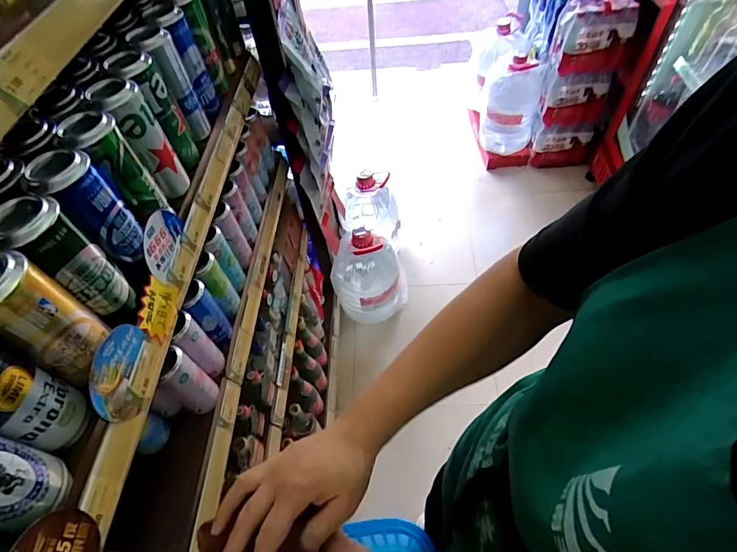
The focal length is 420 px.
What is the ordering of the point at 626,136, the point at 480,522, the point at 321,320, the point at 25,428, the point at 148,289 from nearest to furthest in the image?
the point at 25,428, the point at 480,522, the point at 148,289, the point at 321,320, the point at 626,136

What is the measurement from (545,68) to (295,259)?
49.99 inches

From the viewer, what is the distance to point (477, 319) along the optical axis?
41.2 cm

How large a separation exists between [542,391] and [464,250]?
1649 millimetres

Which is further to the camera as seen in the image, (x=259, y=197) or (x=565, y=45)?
(x=565, y=45)

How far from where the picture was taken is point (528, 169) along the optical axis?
76.79 inches

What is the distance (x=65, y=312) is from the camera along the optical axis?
0.384 m

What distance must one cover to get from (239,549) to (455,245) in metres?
1.674

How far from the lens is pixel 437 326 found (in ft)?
1.374

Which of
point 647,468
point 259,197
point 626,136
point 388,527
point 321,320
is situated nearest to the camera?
point 647,468

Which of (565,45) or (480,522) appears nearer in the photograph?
(480,522)

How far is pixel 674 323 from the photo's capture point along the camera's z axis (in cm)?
22.2

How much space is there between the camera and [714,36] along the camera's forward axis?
1309 millimetres

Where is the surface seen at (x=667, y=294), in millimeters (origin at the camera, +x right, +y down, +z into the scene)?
(163, 10, 230)

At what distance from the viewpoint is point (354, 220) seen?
7.276 feet

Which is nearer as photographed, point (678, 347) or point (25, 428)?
point (678, 347)

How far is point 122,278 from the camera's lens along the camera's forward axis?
1.537 feet

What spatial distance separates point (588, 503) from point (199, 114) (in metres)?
0.677

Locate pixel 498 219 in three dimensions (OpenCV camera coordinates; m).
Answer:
(0.591, -0.255, 1.908)

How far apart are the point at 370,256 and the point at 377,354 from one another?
0.448m

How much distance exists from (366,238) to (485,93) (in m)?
1.036

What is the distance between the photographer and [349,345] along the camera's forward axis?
154.9 cm

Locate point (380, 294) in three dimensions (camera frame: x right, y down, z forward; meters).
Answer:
(0.041, 0.064, 1.456)
